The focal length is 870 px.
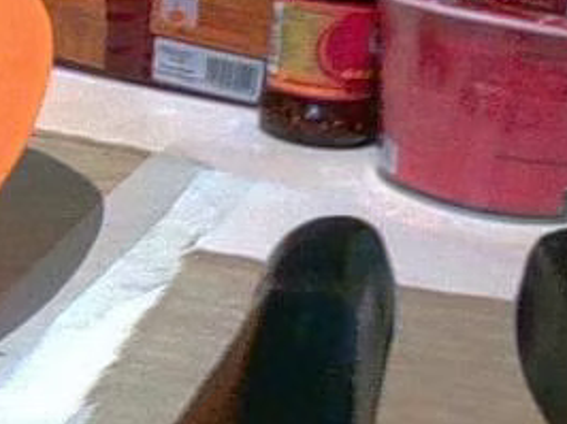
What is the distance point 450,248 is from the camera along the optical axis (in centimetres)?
31.8

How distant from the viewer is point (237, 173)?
1.231ft

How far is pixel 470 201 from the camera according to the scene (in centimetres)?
35.5

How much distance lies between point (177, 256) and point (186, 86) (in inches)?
9.03

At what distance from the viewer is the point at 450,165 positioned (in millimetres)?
354

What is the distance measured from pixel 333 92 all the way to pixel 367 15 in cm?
4.0

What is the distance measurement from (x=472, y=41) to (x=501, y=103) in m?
0.027

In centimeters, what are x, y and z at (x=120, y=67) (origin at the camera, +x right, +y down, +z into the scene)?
(-9.2, -8.3, 50.1)

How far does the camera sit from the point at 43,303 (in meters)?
0.240

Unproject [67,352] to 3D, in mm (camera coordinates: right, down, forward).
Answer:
(-52, 34, 218)

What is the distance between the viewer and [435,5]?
0.334m

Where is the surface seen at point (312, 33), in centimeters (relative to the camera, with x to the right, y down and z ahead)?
(1.4, -8.6, 41.2)

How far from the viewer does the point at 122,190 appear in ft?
1.090

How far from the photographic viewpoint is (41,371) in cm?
20.8

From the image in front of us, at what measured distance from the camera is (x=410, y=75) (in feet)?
1.174

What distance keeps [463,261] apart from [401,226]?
0.035m
